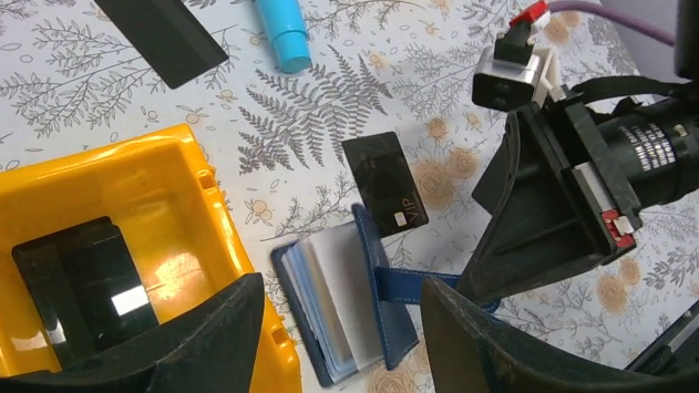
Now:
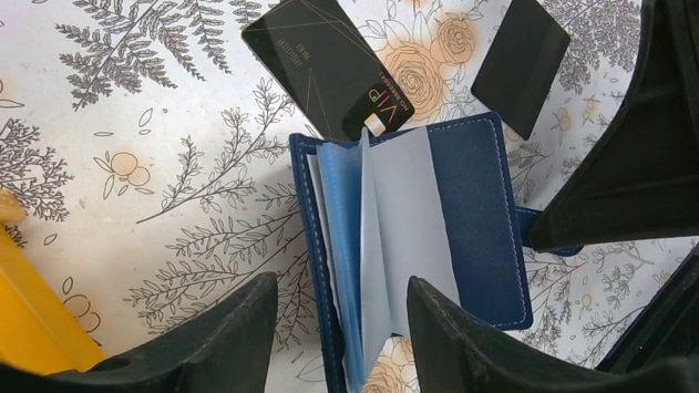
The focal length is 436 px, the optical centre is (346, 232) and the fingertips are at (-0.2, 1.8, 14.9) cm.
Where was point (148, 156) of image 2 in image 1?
[273, 205]
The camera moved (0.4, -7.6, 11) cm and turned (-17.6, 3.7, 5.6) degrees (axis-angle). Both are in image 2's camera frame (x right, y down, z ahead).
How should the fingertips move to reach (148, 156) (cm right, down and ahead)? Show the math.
Match in image 1: (273, 205)
Lens distortion: small
Corrected for the turn = (273, 205) rotated by (17.6, -3.7, -5.6) degrees = (228, 72)
Parallax in y = 72 - 156 = -84 px
Pixels from centre = 72 - 232 = -160 px
Depth = (focal length * move down - pixels from centre * move ahead) / parallax = (436 * (-7.6) - (-160) * 11) / (-84) = (-3313.6 - (-1760)) / (-84) = -1553.6 / (-84) = 18.5 cm
Right of the camera = (x - centre x) * depth / focal length = (148 - 346) * 18.5 / 436 = -8.4 cm
Down from the camera = (y - centre y) * depth / focal length = (156 - 232) * 18.5 / 436 = -3.2 cm
From the fingertips = (right, down, depth) - fingertips = (-8.4, -3.2, 18.5) - (-0.2, 1.8, 14.9) = (-8.2, -5.0, 3.6) cm
Is that point where the fingertips would close? no
